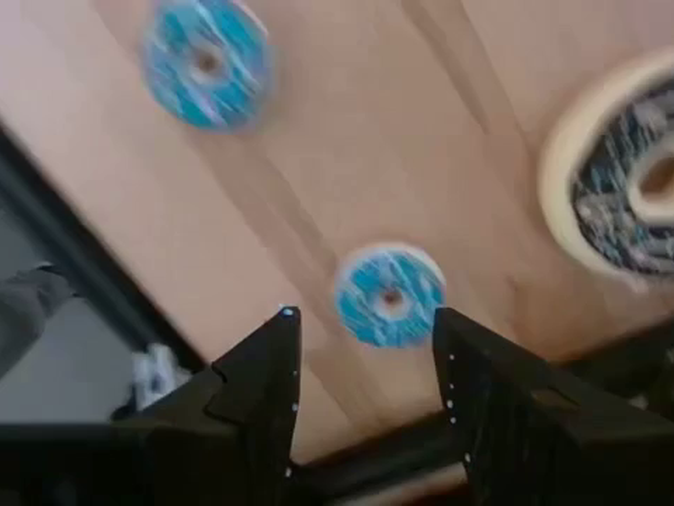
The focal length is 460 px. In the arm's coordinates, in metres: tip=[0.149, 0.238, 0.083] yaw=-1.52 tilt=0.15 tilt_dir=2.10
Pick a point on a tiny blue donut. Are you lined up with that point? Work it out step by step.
Tiny blue donut: pixel (386, 294)
Going straight down, the gripper lands at: (387, 205)
Offset right in the image ~ 0.003 m
Offset up in the image ~ -0.034 m
Image right, in the arm's axes = (cos(yaw), sin(yaw)) = (cos(-1.52), sin(-1.52)) = (0.051, -0.999)
Image up, in the arm's axes = (-sin(yaw), cos(yaw)) = (0.999, 0.051)
Move = offset right * image right + offset up * image up = 0.003 * (0.051, -0.999) + (-0.034) * (0.999, 0.051) = (-0.034, -0.005) m
Goal = tip + move = (0.149, 0.238) + (-0.034, -0.005) = (0.115, 0.233) m
Distance to move = sqrt((-0.034)**2 + (-0.005)**2) = 0.034 m
Lined up (within 0.02 m)? 0.034 >= 0.02, so no
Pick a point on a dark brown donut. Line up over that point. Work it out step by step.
Dark brown donut: pixel (664, 177)
Going straight down, the gripper lands at: (387, 205)
Offset right in the image ~ 0.096 m
Offset up in the image ~ 0.021 m
Image right, in the arm's axes = (cos(yaw), sin(yaw)) = (cos(-1.52), sin(-1.52)) = (0.051, -0.999)
Image up, in the arm's axes = (-sin(yaw), cos(yaw)) = (0.999, 0.051)
Move = offset right * image right + offset up * image up = 0.096 * (0.051, -0.999) + 0.021 * (0.999, 0.051) = (0.026, -0.095) m
Goal = tip + move = (0.149, 0.238) + (0.026, -0.095) = (0.175, 0.143) m
Distance to move = sqrt(0.026**2 + (-0.095)**2) = 0.098 m
Lined up before the move (within 0.02 m)? 0.098 >= 0.02, so no
